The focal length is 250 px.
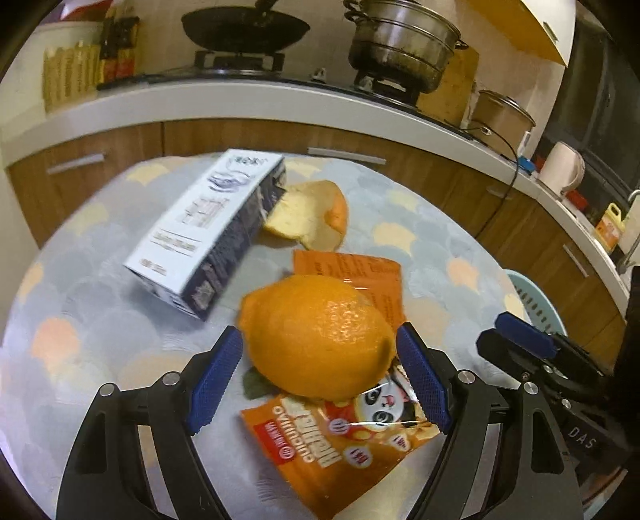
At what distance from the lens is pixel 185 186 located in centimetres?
22.5

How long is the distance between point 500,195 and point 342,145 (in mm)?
520

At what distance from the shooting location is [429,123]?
0.379 m

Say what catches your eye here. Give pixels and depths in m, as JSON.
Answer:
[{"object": "orange panda snack bag", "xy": [352, 452], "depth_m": 0.102}, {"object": "large domed orange peel", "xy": [320, 336], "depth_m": 0.109}]

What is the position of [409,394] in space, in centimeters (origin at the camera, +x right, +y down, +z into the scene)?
(5.7, 8.2, 13.4)

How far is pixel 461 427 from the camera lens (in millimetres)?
50

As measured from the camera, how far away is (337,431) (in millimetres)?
110

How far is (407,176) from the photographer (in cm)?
44.4

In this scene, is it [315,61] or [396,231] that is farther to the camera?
[315,61]

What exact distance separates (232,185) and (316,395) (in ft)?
0.465

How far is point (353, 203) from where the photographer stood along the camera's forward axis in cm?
28.0

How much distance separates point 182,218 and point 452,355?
22.5cm

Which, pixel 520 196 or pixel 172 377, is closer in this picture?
pixel 172 377

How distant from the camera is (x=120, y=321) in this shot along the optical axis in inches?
4.86

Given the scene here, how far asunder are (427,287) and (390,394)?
0.118 meters

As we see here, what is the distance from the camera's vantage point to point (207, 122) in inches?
10.93

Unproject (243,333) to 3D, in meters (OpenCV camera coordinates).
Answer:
(-0.042, 0.037, 0.127)

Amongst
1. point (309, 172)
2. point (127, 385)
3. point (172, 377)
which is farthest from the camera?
point (309, 172)
